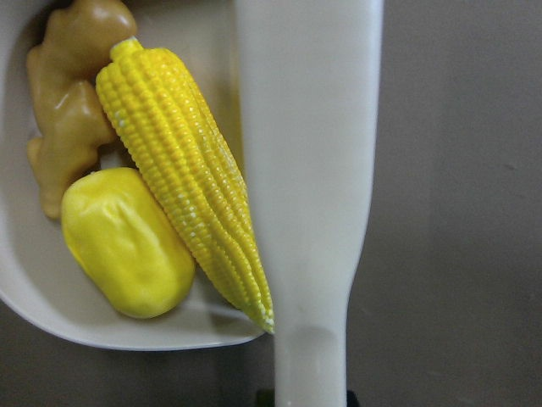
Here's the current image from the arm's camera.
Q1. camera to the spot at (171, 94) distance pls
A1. around 8.2 inches

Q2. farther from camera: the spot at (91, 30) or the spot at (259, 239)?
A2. the spot at (91, 30)

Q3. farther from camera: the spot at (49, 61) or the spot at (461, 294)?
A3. the spot at (461, 294)

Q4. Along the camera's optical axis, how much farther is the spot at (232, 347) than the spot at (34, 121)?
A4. around 1.5 inches

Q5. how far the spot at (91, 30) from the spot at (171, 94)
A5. around 2.1 inches

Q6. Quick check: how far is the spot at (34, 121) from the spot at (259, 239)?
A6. around 8.2 inches

